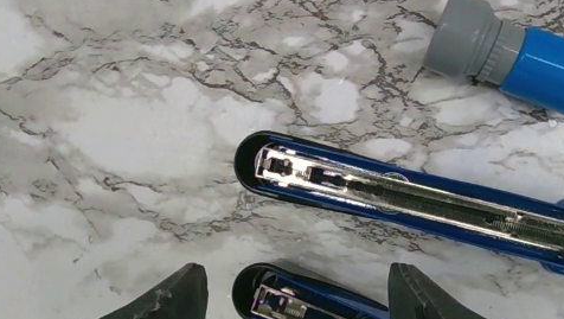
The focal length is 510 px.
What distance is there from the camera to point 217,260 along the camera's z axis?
24.8 centimetres

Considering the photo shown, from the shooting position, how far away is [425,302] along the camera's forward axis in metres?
0.104

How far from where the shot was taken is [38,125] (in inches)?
10.78

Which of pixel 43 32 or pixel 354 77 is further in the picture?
pixel 43 32

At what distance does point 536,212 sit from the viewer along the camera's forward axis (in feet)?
0.635

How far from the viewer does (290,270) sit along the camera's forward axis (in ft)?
0.786

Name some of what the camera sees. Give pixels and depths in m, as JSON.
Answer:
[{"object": "opened blue stapler", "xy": [433, 204], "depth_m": 0.202}]

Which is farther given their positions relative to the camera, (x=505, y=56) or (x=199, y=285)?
(x=505, y=56)

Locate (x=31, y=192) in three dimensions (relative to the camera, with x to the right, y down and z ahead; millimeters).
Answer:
(-128, 18, 273)

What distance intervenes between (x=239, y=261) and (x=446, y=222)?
3.93 inches

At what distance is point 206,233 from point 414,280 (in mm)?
147

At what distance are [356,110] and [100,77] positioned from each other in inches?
5.07

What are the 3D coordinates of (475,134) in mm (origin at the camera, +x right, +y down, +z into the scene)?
(86, -11, 224)

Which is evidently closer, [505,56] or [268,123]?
[505,56]

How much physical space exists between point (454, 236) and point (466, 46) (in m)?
0.075

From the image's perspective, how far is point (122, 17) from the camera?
0.872 feet

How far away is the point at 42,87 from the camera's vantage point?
10.80 inches

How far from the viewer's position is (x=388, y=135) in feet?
0.763
